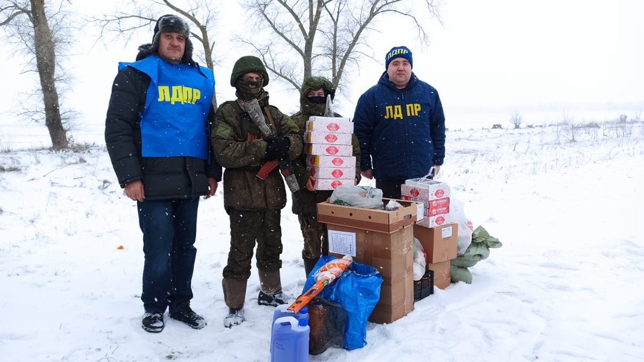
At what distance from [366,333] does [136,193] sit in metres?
1.92

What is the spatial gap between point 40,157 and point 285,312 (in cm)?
1016

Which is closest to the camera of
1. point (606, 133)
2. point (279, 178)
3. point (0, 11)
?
point (279, 178)

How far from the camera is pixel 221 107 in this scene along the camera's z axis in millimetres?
3094

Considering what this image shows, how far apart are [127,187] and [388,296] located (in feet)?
6.83

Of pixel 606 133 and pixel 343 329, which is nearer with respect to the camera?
pixel 343 329

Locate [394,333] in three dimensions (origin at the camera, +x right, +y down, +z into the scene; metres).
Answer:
(0.54, 1.13, 2.90)

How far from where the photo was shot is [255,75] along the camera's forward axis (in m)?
3.12

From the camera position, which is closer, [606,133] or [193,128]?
[193,128]

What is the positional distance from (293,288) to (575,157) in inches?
501

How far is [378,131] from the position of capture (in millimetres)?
3984

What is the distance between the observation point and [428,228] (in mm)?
3609

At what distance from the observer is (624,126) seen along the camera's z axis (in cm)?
2516

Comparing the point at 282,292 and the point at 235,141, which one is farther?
the point at 282,292

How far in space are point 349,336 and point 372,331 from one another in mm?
338

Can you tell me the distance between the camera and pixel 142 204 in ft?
9.37

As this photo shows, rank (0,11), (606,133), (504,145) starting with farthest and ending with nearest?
(606,133) → (504,145) → (0,11)

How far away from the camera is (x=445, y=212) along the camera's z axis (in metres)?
3.68

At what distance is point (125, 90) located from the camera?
8.99ft

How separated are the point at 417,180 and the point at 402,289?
110cm

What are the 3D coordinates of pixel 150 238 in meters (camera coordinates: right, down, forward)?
(-1.26, 0.42, 2.88)

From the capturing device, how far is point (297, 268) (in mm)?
4414

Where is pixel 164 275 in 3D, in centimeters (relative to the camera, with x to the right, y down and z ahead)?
(-121, 73, 300)
